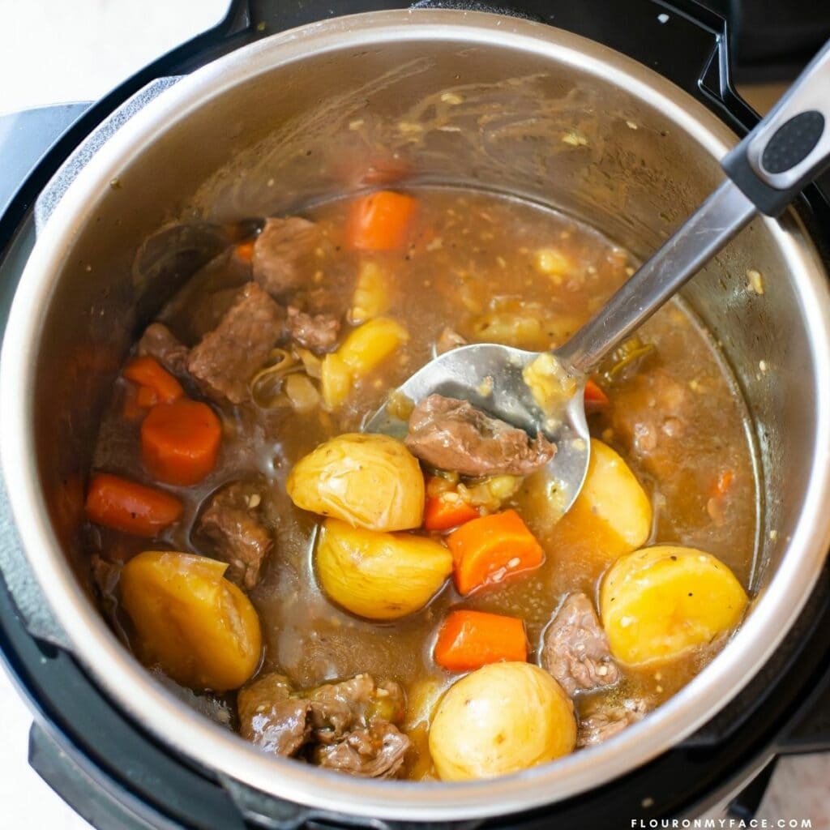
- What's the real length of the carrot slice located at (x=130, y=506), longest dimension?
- At full length, the carrot slice located at (x=130, y=506) measures close to 1.1 in.
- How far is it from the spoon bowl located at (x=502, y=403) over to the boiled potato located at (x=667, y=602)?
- The distance from the spoon bowl located at (x=502, y=403) to the boiled potato located at (x=667, y=602) is 3.3 in.
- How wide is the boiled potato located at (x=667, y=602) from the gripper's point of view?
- The true width of the boiled potato located at (x=667, y=602) is 1.6 in.
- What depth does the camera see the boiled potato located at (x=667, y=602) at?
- From the lens, the boiled potato located at (x=667, y=602) is about 15.5 in away.
